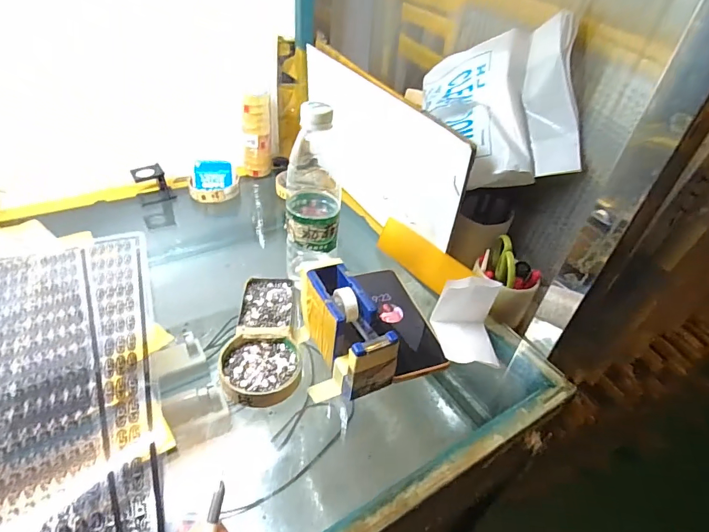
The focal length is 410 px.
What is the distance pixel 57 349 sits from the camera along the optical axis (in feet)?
1.360

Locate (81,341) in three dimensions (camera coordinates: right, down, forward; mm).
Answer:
(-283, 79, 424)

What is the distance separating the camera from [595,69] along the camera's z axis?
1.427ft

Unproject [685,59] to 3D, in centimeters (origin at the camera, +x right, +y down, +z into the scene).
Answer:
(23.5, -14.7, 29.1)

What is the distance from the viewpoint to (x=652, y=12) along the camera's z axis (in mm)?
375

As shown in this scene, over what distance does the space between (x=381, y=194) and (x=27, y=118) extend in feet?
2.670

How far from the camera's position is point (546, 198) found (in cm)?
52.3

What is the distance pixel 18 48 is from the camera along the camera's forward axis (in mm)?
858

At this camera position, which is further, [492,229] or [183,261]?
[183,261]

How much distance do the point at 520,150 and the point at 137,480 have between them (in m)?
0.496

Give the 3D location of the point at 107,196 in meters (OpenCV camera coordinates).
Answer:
(-0.399, -0.113, 0.660)

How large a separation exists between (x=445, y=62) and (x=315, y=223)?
1.017ft

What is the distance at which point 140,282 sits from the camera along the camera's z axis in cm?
49.6

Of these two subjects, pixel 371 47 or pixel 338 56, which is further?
pixel 371 47

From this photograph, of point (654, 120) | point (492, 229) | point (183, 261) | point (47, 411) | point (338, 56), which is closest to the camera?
point (654, 120)

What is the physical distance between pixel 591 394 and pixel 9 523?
92.1 centimetres

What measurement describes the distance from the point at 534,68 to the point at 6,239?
0.696m

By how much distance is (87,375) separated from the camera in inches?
15.42

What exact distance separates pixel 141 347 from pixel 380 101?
43.5cm

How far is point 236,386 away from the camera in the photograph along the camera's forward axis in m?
0.386

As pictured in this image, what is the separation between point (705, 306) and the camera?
64.7 centimetres

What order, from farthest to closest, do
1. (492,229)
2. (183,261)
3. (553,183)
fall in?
(183,261) > (492,229) > (553,183)

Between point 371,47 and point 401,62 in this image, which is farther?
point 371,47
